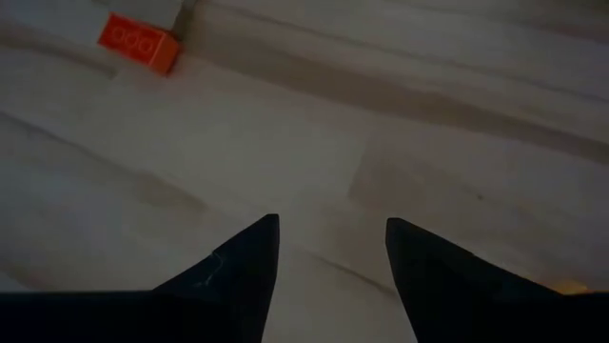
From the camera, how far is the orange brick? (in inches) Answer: From the viewpoint of this photo, the orange brick is 10.3 in away.
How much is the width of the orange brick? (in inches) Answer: The breadth of the orange brick is about 1.2 in.
